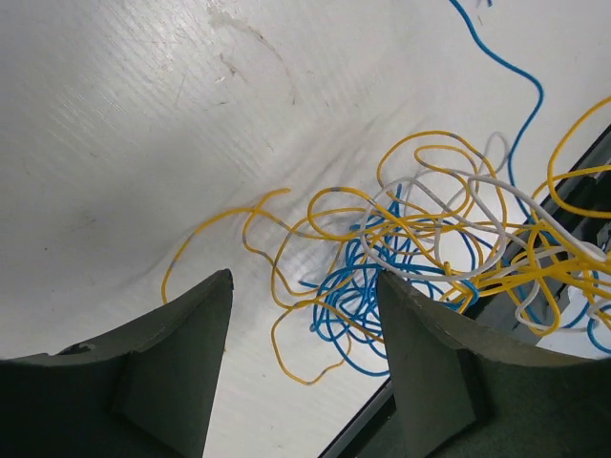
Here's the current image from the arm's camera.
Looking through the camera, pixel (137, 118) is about 13.1 cm away.
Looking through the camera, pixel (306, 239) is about 18.9 cm away.
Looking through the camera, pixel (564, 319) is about 41.2 cm away.
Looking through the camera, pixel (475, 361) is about 6.3 cm away.
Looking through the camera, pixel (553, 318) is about 38.8 cm away.
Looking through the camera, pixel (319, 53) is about 15.6 cm away.
